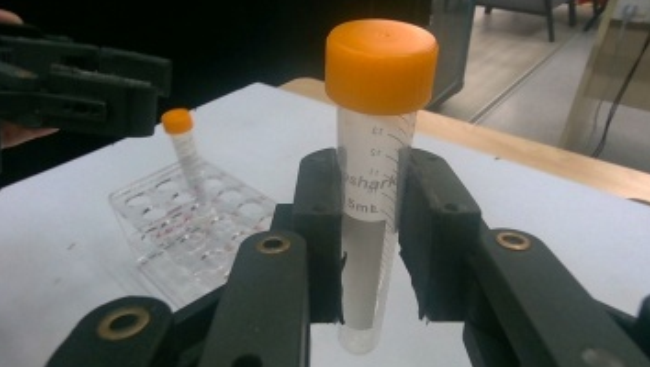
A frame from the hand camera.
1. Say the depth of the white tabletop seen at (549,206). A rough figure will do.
about 38 cm
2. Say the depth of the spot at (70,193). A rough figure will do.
about 43 cm
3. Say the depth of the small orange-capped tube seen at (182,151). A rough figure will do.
about 31 cm
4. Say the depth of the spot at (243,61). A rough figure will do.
about 115 cm
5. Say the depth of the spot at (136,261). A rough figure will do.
about 34 cm
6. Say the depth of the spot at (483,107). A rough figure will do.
about 216 cm
